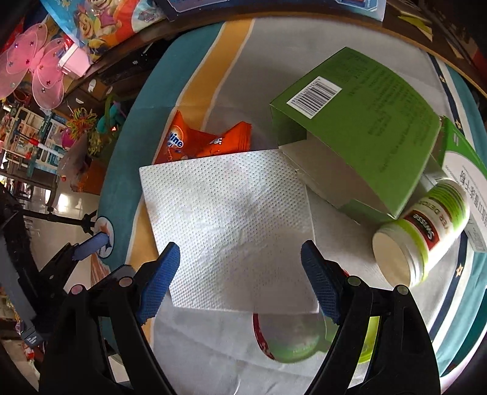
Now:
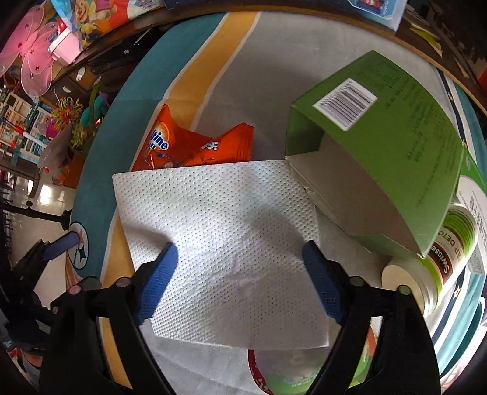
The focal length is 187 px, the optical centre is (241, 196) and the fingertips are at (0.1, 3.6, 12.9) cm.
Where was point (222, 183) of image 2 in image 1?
[227, 170]
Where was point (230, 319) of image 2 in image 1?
[237, 286]
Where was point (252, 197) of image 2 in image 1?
[253, 181]
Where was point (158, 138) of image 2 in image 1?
[174, 138]
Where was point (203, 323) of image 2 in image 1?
[215, 291]
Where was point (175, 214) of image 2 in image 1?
[190, 197]
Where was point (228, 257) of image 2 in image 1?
[235, 231]
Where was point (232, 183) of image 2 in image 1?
[235, 170]
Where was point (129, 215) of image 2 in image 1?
[153, 200]
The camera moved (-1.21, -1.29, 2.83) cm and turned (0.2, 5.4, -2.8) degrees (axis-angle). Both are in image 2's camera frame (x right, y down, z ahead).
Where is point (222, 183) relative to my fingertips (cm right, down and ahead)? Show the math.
Match in image 1: (227, 170)
Lens distortion: small
With the camera's turn undone = (227, 170) rotated by (-0.2, -5.4, 2.8) degrees = (210, 169)
Disparity in y = 169 - 183 = -14 px
Pixels from centre = 169 - 196 = -27 px
Depth = (focal length × move down - pixels from centre × move ahead) / disparity = (187 × (-1.29) - (-27) × 2.83) / (-14) = (-241.23 - (-76.41)) / (-14) = -164.82 / (-14) = 11.8 cm
Right of the camera = (x - centre x) × depth / focal length = (222 - 241) × 11.8 / 187 = -1.2 cm
Down from the camera = (y - centre y) × depth / focal length = (183 - 196) × 11.8 / 187 = -0.8 cm
From the fingertips = (right, down, depth) - fingertips = (-1.2, -0.8, 11.8) - (0.1, 3.6, 12.9) = (-1.3, -4.4, -1.1) cm
Between the fingers? no
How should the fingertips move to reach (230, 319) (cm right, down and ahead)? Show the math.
Match in image 1: (237, 286)
Lens distortion: too large to triangulate
Depth ≈ 11.3 cm
Right of the camera ≈ -0.7 cm
Down from the camera ≈ 8.8 cm
From the fingertips = (right, down, depth) - fingertips = (-0.7, 8.8, 11.3) - (0.1, 3.6, 12.9) = (-0.8, 5.2, -1.6) cm
Between the fingers? no
